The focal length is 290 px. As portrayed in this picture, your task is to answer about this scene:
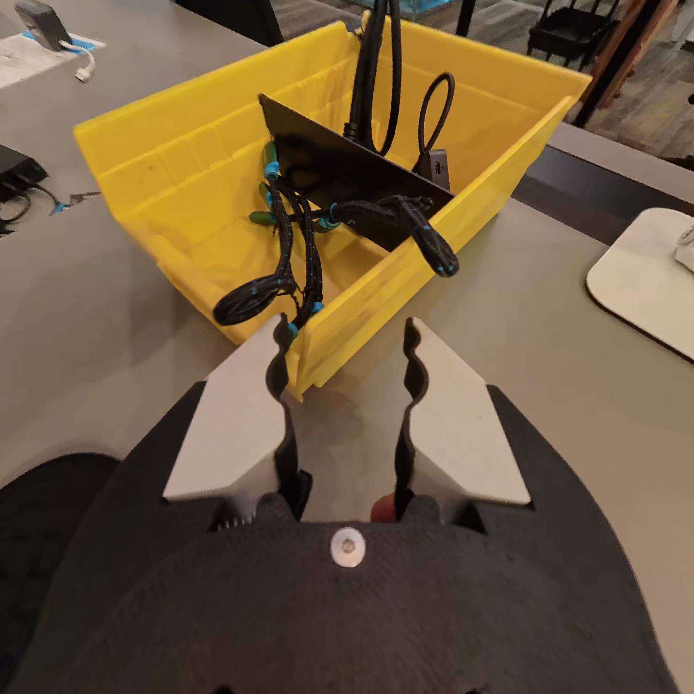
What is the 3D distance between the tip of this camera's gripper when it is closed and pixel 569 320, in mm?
199

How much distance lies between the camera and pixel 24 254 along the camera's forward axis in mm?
273

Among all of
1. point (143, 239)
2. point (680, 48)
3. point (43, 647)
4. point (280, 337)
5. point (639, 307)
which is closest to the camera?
point (43, 647)

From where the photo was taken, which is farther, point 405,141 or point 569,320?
point 405,141

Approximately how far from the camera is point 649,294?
243mm

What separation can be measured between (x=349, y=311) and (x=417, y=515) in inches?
3.74

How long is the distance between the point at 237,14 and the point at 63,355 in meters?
0.990

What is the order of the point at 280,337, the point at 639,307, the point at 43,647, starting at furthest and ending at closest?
the point at 639,307
the point at 280,337
the point at 43,647

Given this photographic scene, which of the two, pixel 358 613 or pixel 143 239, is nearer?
pixel 358 613

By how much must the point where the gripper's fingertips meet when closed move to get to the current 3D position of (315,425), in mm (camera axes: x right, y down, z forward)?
(-22, 68, 45)

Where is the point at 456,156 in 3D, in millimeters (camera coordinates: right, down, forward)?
(108, -187, 286)

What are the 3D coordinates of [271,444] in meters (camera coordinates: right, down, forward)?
(-0.019, 0.024, 0.072)

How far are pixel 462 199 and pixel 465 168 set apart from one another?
178 mm

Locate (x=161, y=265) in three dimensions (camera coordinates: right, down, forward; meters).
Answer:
(-0.126, -0.055, 0.198)

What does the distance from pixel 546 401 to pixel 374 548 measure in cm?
20.6

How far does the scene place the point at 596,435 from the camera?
0.634ft

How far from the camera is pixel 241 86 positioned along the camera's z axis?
0.227 metres

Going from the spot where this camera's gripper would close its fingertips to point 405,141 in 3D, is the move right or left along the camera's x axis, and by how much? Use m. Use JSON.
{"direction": "right", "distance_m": 0.062}

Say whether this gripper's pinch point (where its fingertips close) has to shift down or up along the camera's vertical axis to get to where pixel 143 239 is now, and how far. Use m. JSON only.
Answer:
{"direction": "up", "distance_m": 0.061}

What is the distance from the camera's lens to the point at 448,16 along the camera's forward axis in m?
2.604

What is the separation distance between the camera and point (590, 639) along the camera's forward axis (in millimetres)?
40

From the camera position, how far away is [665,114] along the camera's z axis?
181.2 cm

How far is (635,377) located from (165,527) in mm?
291

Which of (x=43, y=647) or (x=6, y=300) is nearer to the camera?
(x=43, y=647)

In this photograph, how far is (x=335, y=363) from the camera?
191mm

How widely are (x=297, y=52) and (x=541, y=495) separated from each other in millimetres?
339

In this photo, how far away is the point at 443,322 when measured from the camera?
236 mm
